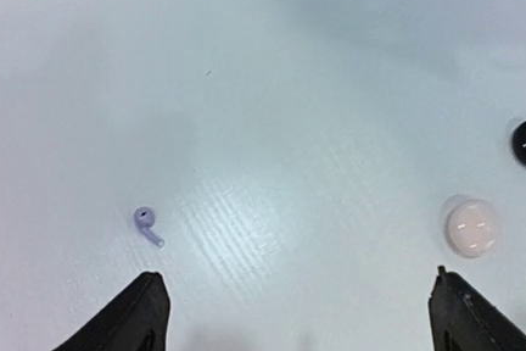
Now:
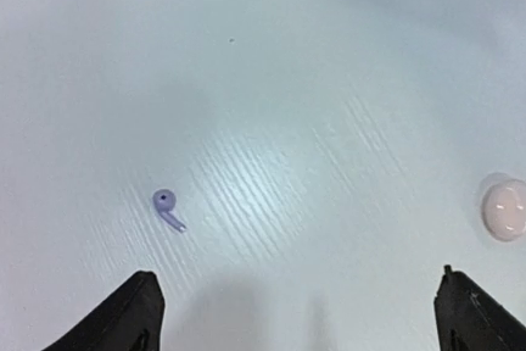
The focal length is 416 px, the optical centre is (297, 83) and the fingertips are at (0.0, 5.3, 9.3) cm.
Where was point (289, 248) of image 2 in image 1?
[262, 265]
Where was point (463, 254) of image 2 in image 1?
[428, 272]
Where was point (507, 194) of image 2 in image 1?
[468, 212]
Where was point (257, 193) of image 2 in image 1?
[231, 212]
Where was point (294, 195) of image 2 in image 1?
[267, 216]
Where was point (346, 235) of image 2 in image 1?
[316, 254]
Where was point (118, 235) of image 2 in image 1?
[102, 250]
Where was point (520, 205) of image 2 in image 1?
[482, 223]
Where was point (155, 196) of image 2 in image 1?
[136, 213]
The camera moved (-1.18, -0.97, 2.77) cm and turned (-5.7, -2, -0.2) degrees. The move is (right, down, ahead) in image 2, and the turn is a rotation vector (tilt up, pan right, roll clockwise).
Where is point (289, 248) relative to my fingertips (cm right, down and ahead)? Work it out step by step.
Match in image 1: (262, 265)
Lens distortion: too large to triangulate
Depth by eye: about 27.5 cm
Right of the camera: about -0.6 cm
Down from the camera: about 11.5 cm
Offset = (right, down, depth) - fingertips = (-0.6, 11.5, 27.5) - (0.0, 5.3, 9.3) = (-0.6, 6.2, 18.2) cm
If I closed now, would that point be between the fingertips? no
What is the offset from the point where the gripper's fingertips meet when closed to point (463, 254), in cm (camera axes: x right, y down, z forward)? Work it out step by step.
Match in image 1: (428, 272)
Lens distortion: large, but it mostly cancels out here
Corrected for the turn = (428, 272) rotated by (5.7, 2, 0.2) degrees = (438, 226)
Parallax in y = 226 - 254 = -28 px
Pixels from centre = 226 - 83 = 143 px
Depth = (focal length * move down - pixels from centre * move ahead) / parallax = (416 * (-0.97) - 143 * 2.77) / (-28) = (-403.52 - 396.11) / (-28) = -799.63 / (-28) = 28.6 cm
Right of the camera: about 12.8 cm
Down from the camera: about 13.2 cm
Offset = (right, down, depth) - fingertips = (12.8, 13.2, 28.6) - (0.0, 5.3, 9.3) = (12.8, 7.9, 19.3) cm
If I closed now, would that point be between the fingertips? no
